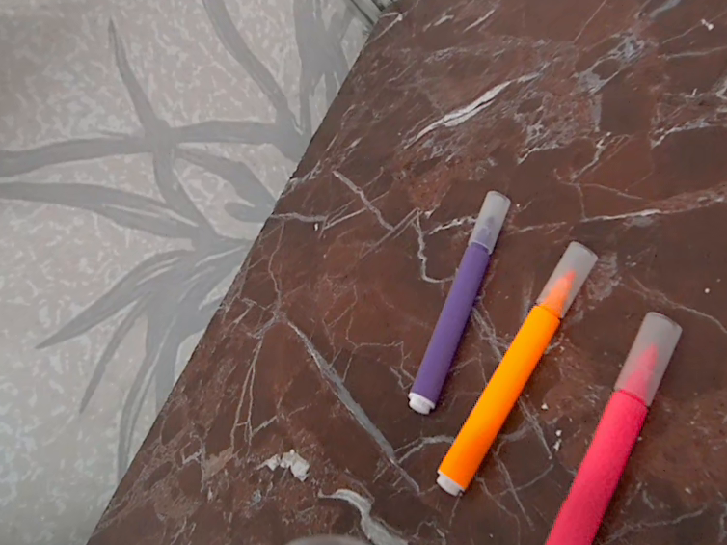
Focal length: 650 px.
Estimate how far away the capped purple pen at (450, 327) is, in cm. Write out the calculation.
Physical size ≈ 13.8 cm
Endpoints: (418, 412), (502, 193)
Size in pixels = sqrt((502 - 418)^2 + (412 - 193)^2) = 235 px
Distance from the camera = focal length * physical size / size in pixels = 650 * 13.8 / 235 = 38.2 cm
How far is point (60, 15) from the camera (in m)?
0.62
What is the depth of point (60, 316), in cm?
62.1
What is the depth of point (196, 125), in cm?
69.1
